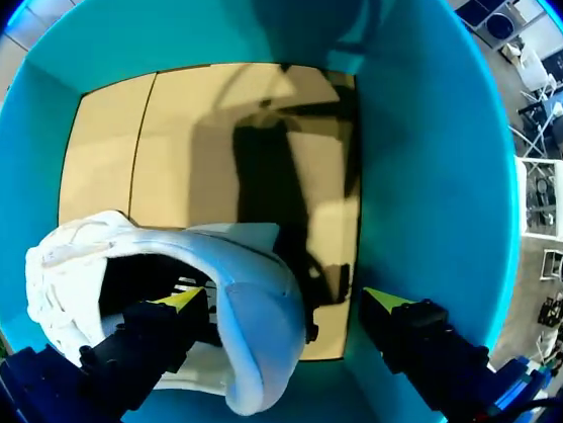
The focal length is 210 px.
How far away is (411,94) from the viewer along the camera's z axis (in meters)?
0.092

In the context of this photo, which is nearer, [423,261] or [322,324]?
[423,261]

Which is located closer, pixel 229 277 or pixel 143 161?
pixel 229 277

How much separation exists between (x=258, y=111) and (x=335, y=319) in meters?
0.196

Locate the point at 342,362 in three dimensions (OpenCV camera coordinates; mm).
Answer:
(57, 145, 161)

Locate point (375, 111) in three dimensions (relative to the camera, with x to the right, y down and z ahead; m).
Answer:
(0.073, -0.078, 0.143)

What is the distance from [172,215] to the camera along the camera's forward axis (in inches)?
6.64

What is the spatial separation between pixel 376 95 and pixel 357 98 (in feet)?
0.140

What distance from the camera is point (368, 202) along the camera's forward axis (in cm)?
15.9

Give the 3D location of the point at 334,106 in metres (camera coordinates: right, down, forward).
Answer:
(0.048, -0.096, 0.176)

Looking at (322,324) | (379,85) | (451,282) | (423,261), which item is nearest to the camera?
(451,282)

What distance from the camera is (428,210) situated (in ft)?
0.285

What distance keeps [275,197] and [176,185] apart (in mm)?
88

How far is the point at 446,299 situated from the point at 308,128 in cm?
16.2

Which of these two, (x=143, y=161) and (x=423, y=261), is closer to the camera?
(x=423, y=261)

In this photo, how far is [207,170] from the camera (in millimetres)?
171

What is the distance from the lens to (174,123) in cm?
17.1

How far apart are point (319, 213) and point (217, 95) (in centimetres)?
14.3

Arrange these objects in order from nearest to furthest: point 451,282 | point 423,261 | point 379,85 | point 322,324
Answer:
point 451,282 → point 423,261 → point 379,85 → point 322,324

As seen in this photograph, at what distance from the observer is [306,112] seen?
17.5 centimetres

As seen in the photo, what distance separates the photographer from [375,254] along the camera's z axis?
0.465 ft

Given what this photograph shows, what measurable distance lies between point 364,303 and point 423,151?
3.37 inches

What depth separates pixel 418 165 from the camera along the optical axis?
0.094m
